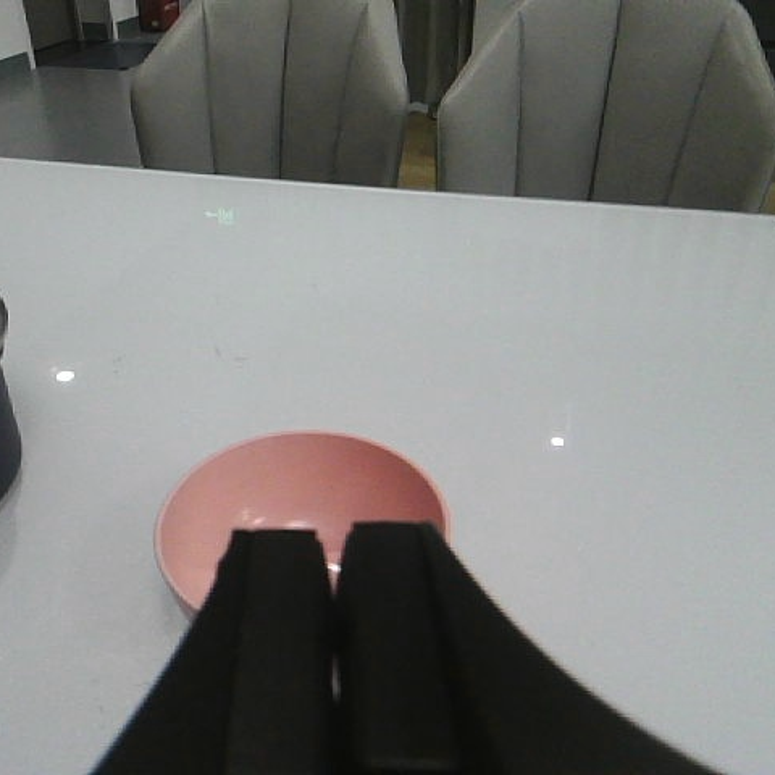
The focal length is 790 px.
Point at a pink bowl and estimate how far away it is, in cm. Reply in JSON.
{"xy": [310, 480], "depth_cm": 42.2}
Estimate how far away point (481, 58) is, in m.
1.188
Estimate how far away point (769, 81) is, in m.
1.066
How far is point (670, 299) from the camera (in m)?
0.665
